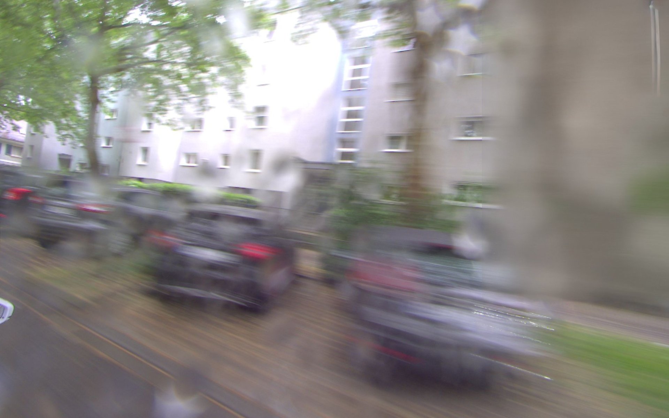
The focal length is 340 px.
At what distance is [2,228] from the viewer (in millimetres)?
8155

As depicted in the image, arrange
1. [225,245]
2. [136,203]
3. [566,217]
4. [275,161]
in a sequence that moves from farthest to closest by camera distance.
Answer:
[275,161]
[566,217]
[136,203]
[225,245]

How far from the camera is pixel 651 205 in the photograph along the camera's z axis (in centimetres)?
1141

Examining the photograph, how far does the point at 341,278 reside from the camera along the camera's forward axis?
24.9 feet

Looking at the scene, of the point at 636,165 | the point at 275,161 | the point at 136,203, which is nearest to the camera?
the point at 136,203

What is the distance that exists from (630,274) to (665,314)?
10.7ft

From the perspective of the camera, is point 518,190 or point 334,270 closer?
point 334,270

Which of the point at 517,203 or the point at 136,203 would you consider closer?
the point at 136,203

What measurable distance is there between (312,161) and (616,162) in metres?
15.6

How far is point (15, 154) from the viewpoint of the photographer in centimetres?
5076

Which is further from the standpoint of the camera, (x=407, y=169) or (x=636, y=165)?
(x=636, y=165)

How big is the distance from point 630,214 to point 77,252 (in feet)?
54.4

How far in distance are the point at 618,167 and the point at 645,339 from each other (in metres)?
8.26

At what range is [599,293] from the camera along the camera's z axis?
31.5 feet

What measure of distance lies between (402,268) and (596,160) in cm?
1324

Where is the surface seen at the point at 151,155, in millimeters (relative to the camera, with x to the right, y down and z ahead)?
(-14936, -4920, 27815)

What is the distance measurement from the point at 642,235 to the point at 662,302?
142 inches

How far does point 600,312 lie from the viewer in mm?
8839

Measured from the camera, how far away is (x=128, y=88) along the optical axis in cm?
511

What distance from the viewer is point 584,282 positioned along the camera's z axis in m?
11.2

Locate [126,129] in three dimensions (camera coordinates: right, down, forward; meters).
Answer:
(-3.13, -1.28, 5.13)

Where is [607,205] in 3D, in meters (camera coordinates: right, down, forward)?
(9.60, -0.43, 12.17)

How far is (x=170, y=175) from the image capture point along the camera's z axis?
28.3 meters
